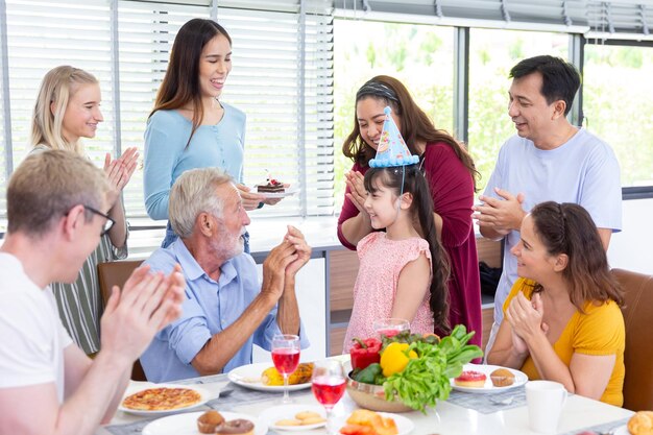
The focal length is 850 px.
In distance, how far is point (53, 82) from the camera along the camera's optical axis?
310 cm

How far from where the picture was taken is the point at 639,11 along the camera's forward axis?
551 cm

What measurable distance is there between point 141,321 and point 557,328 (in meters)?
1.21

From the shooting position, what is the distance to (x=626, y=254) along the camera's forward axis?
525 cm

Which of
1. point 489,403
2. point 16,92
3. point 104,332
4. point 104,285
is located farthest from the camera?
point 16,92

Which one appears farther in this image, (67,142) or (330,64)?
(330,64)

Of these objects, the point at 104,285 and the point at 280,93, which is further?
the point at 280,93

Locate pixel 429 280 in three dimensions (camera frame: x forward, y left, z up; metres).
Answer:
(2.68, -0.32, -0.20)

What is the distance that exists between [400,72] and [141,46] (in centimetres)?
152

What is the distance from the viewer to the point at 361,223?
2992 millimetres

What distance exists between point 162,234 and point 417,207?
5.64ft

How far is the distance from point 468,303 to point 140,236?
1.78 meters

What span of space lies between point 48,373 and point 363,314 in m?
1.37

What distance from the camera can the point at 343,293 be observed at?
427 cm

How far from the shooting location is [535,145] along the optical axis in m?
2.95

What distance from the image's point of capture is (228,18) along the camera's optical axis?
4.15 m

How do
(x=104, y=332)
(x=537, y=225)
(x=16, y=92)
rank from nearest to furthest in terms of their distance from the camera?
(x=104, y=332), (x=537, y=225), (x=16, y=92)

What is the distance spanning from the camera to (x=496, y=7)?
488 cm

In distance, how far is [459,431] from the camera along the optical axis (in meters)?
1.75

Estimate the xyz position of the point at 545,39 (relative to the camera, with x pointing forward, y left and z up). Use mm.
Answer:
(5293, -1355, 1106)

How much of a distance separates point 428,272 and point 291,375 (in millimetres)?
764

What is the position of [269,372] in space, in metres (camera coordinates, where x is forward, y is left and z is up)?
(2.08, 0.14, -0.38)

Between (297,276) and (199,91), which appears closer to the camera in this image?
(199,91)
